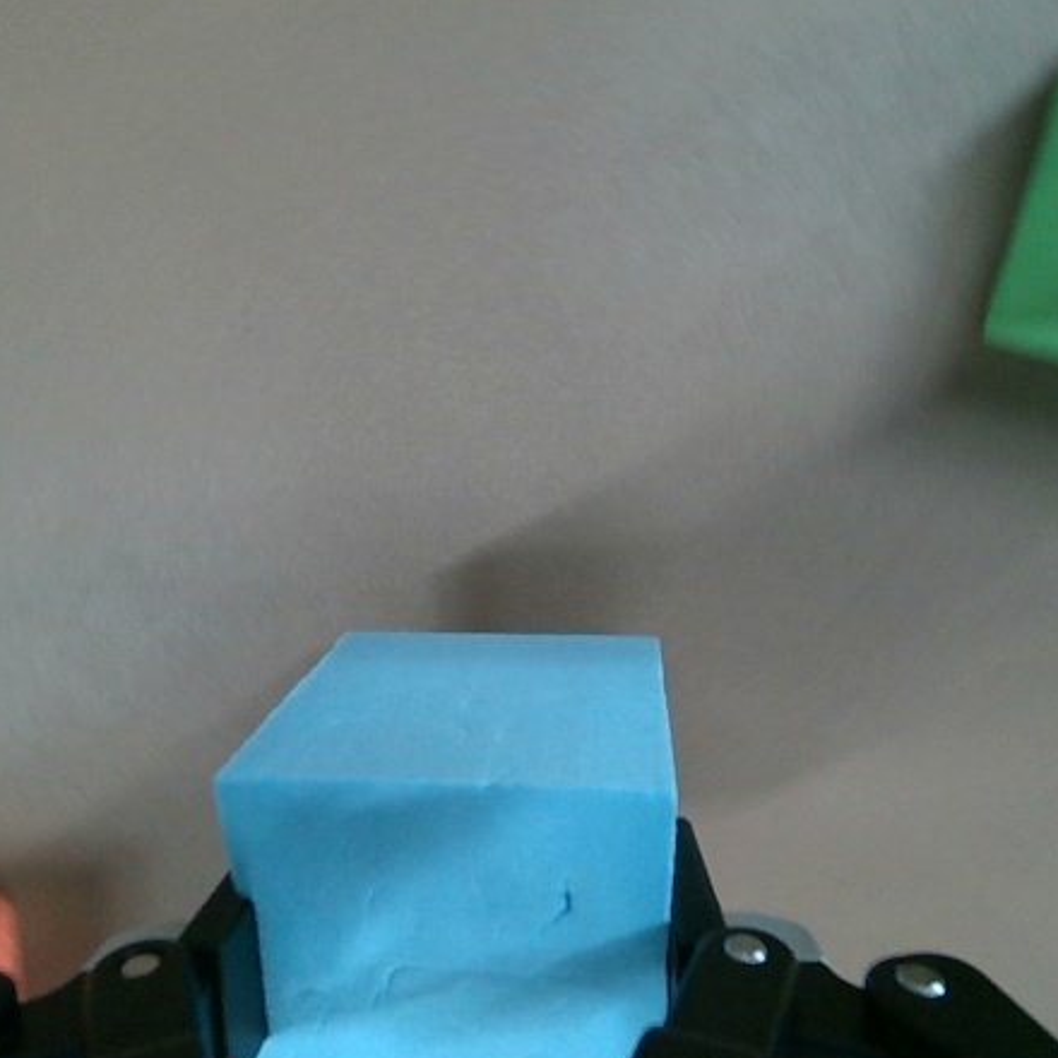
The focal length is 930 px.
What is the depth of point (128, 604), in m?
0.211
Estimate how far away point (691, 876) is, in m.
0.134
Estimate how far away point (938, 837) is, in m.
0.215
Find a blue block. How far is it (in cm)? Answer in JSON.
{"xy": [450, 811], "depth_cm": 12.0}
